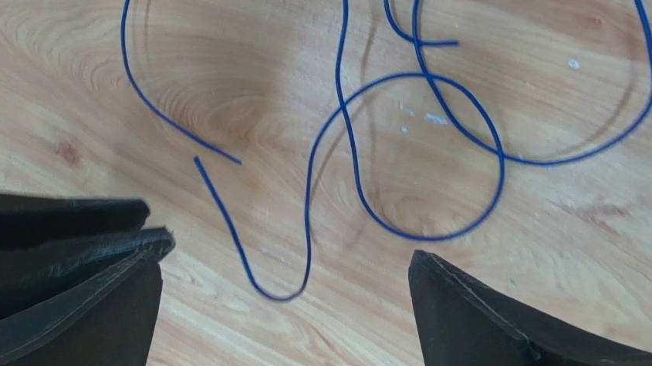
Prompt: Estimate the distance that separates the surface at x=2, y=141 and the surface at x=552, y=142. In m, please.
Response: ~0.292 metres

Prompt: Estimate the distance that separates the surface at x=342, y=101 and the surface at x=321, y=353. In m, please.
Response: ~0.130 metres

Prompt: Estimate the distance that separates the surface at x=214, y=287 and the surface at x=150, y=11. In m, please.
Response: ~0.145 metres

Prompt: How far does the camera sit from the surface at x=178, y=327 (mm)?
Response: ~279 millimetres

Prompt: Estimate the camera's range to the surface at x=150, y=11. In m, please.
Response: ~0.238 metres

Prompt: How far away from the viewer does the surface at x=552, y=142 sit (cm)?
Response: ~20.7 centimetres

